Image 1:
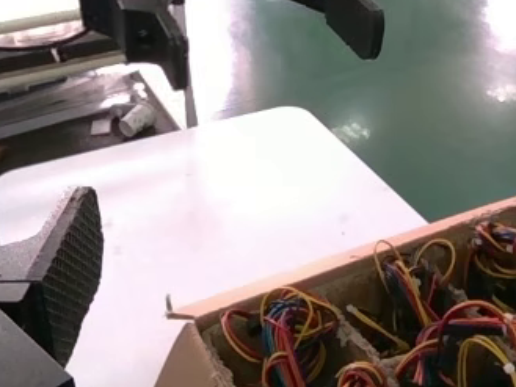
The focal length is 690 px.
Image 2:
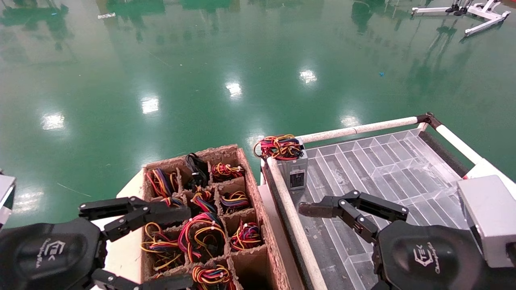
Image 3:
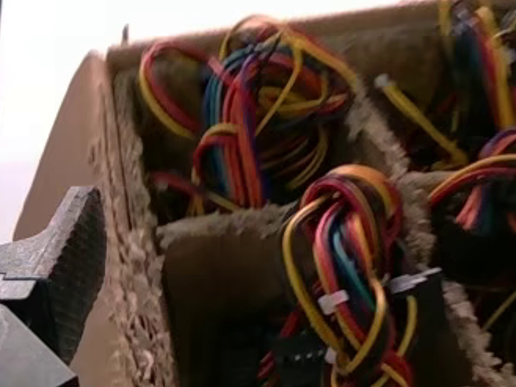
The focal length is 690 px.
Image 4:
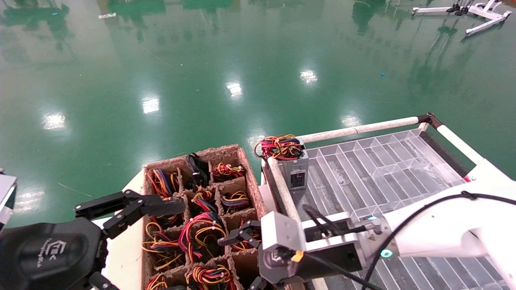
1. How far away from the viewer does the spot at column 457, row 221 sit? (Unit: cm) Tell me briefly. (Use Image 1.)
Estimated at 56.5 centimeters.
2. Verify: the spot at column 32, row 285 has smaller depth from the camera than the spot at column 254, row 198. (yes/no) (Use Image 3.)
Yes
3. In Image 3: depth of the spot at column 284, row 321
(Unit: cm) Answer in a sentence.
The depth is 26.9 centimeters.
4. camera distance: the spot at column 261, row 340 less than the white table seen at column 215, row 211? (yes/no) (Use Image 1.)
Yes
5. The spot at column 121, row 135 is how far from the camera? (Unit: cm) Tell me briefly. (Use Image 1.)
Somewhere near 182.5 centimeters.
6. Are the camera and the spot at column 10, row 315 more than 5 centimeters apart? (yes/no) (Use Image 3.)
Yes
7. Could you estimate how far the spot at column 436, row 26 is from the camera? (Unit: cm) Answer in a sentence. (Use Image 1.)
It's 324.4 centimeters away.
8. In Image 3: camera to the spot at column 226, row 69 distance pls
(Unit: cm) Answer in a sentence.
It's about 25.5 centimeters away.
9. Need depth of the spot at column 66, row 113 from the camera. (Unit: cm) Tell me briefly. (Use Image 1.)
Around 194.4 centimeters.
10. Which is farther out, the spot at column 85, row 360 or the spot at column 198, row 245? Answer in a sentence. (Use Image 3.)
It would be the spot at column 198, row 245.
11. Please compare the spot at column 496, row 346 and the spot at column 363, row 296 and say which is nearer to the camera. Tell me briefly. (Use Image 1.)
Looks like the spot at column 496, row 346.
